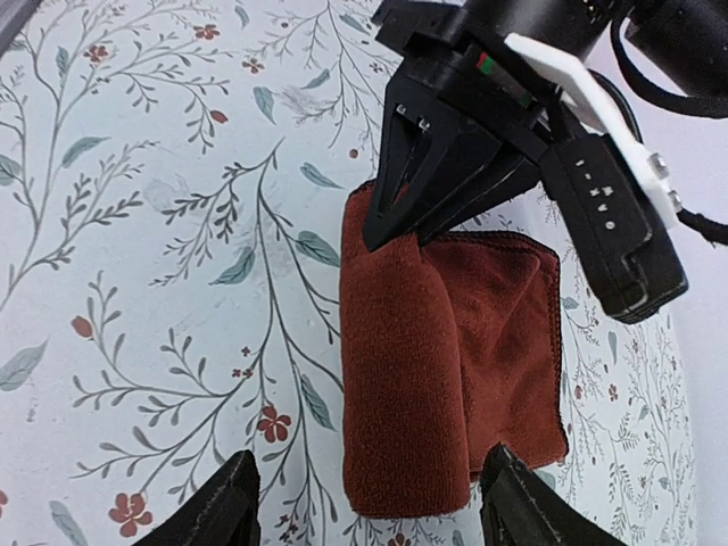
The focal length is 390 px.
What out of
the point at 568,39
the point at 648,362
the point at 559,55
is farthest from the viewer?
the point at 648,362

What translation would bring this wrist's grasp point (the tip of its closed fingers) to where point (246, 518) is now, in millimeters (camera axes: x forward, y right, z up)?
(-12, -32, -10)

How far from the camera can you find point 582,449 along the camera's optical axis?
0.24 meters

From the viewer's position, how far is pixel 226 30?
223 millimetres

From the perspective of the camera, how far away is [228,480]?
0.07 meters

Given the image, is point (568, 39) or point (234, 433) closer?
point (568, 39)

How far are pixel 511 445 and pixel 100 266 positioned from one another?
0.23 metres

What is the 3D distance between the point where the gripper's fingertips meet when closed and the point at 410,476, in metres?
0.04

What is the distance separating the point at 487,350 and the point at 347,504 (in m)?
0.11

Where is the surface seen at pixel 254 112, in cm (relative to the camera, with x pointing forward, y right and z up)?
(20.8, -6.6, 9.3)

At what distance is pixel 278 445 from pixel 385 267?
0.09 metres

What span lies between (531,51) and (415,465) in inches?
5.67

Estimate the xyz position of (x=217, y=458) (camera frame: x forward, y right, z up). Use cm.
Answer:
(13.7, -6.0, -7.7)

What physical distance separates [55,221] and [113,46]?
12.5 centimetres

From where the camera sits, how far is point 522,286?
22.0cm

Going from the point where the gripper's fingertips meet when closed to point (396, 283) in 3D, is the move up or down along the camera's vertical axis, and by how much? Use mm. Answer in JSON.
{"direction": "up", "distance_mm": 47}

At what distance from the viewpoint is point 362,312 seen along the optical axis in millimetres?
158

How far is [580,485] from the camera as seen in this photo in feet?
0.73

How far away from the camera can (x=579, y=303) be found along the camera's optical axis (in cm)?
29.4

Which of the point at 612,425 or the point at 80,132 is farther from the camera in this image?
the point at 612,425

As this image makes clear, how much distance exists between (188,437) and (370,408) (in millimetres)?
75

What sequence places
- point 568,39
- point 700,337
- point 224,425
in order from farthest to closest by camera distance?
point 700,337 > point 224,425 > point 568,39

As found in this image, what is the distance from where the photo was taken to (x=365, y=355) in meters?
0.15

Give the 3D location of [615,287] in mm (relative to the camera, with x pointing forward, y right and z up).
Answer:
(77, 58, -4)

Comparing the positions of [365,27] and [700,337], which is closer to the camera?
[365,27]

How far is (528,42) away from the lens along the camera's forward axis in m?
0.10

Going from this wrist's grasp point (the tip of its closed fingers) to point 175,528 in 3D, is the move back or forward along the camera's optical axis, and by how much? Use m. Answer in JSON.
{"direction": "back", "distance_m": 0.038}
